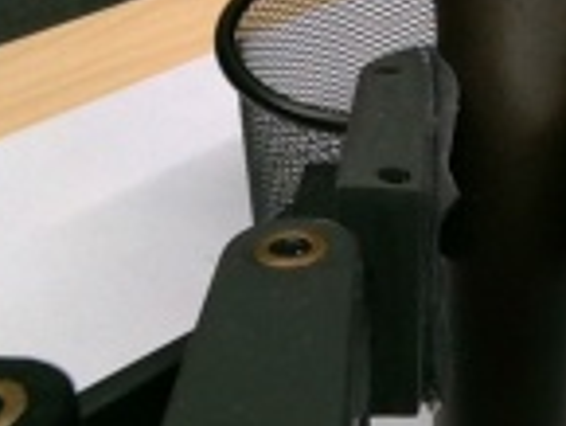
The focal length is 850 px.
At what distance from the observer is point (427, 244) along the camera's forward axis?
79 mm

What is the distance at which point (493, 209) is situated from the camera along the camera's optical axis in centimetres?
9.8

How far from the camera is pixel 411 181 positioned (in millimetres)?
77

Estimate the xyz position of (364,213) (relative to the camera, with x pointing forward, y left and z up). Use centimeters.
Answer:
(7.8, -0.8, 0.0)

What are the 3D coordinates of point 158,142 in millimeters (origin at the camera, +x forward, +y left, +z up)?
(356, 48, 29)

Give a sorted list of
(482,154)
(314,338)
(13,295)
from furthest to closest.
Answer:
1. (13,295)
2. (482,154)
3. (314,338)

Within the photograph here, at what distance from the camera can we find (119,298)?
0.299 m

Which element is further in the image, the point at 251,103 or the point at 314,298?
the point at 251,103

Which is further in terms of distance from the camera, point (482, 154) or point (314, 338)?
point (482, 154)

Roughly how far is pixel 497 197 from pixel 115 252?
0.232m

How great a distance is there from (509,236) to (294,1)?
0.580ft

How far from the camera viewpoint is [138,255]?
0.311 meters

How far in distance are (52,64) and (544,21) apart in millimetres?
375

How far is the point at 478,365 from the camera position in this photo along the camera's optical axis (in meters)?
0.103

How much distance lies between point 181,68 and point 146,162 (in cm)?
6.3

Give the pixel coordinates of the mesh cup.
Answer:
(302, 72)

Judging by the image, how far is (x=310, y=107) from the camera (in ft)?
0.673

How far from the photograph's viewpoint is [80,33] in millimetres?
457
